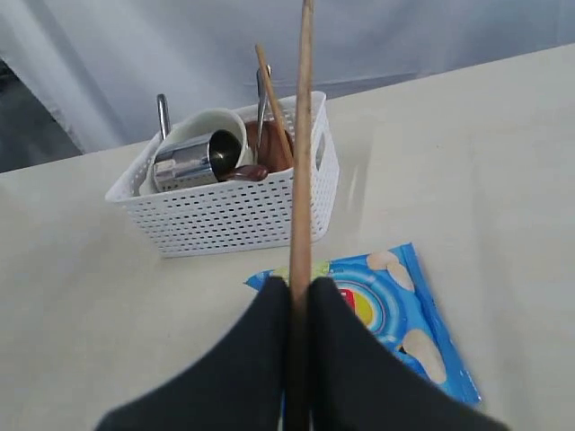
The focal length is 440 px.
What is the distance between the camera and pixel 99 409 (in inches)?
14.06

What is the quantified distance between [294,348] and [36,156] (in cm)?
335.4

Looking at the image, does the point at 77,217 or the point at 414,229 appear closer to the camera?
the point at 414,229

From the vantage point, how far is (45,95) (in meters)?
1.153

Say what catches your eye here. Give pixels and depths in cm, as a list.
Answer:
- white basket (225, 215): 41.8 cm
- steel cup (189, 162): 43.6 cm
- blue chip bag (396, 305): 30.3 cm

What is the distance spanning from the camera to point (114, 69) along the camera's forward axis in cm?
104.8

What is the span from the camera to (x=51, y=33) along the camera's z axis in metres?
1.020

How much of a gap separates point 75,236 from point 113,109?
2.009ft

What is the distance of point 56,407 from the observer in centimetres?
37.5

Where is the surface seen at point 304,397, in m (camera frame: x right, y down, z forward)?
(0.004, 0.043, 0.096)

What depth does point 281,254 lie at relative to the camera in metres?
0.425

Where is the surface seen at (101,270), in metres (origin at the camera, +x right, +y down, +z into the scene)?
(-0.214, 0.084, 0.514)

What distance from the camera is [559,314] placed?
28.7cm

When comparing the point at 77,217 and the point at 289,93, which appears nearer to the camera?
the point at 77,217

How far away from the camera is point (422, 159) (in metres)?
0.467

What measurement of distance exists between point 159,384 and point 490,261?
10.81 inches

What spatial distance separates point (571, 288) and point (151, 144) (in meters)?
0.429

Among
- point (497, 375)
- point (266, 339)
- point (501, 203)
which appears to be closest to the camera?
point (266, 339)
